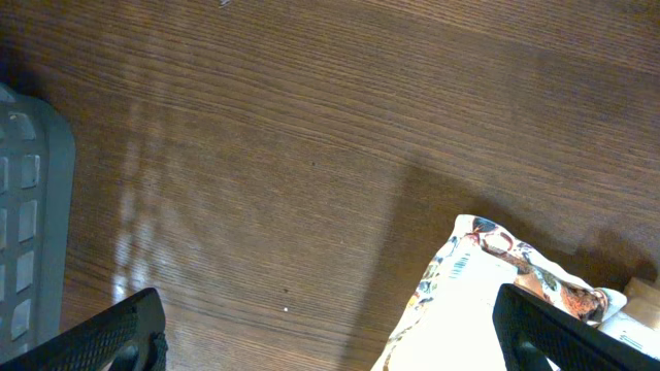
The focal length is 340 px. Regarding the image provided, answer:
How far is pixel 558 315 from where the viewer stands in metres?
0.076

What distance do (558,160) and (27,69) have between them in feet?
1.349

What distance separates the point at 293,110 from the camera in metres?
0.252

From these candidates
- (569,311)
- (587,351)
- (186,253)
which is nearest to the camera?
(587,351)

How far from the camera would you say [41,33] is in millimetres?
252

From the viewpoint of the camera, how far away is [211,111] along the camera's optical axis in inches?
10.04

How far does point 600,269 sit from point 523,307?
0.242 metres

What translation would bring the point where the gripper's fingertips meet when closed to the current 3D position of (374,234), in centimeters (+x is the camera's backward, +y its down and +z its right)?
(-16.8, 0.4, 3.5)

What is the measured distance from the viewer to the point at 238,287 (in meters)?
0.276

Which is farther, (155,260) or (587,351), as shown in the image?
(155,260)

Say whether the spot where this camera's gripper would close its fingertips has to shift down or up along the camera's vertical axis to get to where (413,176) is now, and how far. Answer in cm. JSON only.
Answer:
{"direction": "up", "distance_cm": 4.1}

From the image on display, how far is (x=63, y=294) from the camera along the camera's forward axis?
0.285 m

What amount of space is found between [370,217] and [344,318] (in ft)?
0.290

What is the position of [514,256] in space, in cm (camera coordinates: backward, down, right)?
(-23.9, 5.0, 13.1)

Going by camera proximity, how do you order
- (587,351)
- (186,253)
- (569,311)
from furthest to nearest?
(186,253) > (569,311) > (587,351)

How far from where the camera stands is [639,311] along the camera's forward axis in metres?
0.230

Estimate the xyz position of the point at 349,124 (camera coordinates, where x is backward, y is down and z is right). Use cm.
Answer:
(-25.1, -4.6, 1.3)

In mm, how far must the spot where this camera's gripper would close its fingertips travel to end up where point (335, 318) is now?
197

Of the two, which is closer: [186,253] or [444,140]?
[444,140]

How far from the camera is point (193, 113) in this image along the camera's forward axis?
0.256m

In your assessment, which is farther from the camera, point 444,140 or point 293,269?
point 293,269

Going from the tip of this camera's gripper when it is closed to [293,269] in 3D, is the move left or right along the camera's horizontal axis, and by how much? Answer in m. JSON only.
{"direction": "left", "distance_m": 0.030}

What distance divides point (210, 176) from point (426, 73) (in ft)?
0.594

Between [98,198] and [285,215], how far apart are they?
0.505 ft

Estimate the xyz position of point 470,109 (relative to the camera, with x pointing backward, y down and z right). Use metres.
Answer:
(-0.245, -0.056, 0.103)

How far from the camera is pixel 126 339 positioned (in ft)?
0.257

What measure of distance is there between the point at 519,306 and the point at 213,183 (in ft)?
0.755
